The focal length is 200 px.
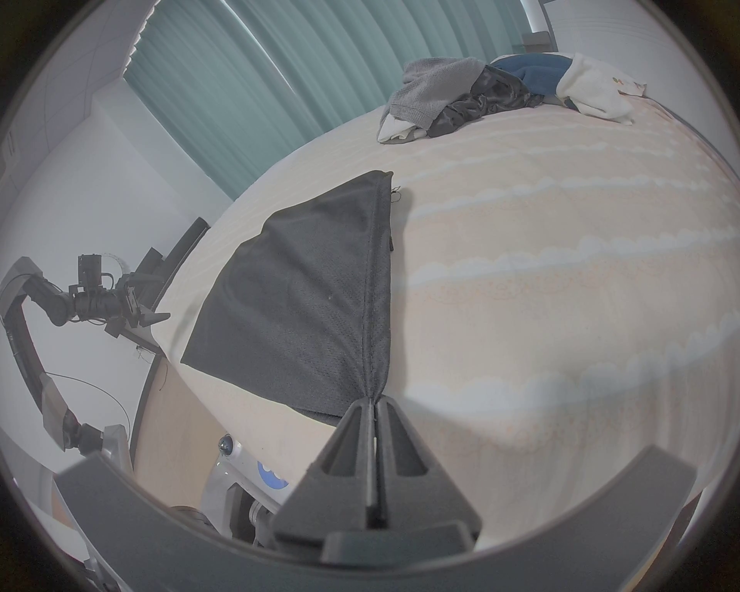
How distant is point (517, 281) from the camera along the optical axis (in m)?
0.098

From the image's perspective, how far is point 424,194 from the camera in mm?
183

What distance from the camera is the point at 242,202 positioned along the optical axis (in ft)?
2.656

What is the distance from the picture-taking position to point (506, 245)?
113 mm

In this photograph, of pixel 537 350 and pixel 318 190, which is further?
pixel 318 190

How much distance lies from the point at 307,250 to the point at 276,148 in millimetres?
2086

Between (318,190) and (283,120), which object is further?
(283,120)

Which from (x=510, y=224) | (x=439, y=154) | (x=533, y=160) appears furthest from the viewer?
(x=439, y=154)

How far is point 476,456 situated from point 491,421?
0.65 inches

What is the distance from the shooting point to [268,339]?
143mm

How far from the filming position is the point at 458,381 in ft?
0.284

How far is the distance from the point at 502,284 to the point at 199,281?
64.1 centimetres

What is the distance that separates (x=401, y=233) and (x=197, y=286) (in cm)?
55.2

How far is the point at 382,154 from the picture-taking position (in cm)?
30.4

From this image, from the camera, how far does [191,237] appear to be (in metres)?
1.802

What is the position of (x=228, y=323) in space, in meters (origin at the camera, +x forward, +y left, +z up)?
(0.183, 0.149, -0.028)

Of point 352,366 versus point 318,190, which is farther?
point 318,190

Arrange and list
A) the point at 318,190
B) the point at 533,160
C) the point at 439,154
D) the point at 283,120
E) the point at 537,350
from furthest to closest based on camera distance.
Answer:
the point at 283,120
the point at 318,190
the point at 439,154
the point at 533,160
the point at 537,350

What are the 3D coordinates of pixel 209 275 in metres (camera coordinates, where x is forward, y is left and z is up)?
(0.409, 0.394, 0.051)

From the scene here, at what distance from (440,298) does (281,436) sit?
0.455ft

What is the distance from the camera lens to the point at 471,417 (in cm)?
7.5

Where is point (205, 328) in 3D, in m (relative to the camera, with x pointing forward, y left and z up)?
(0.211, 0.211, -0.040)

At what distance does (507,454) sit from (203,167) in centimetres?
310.1
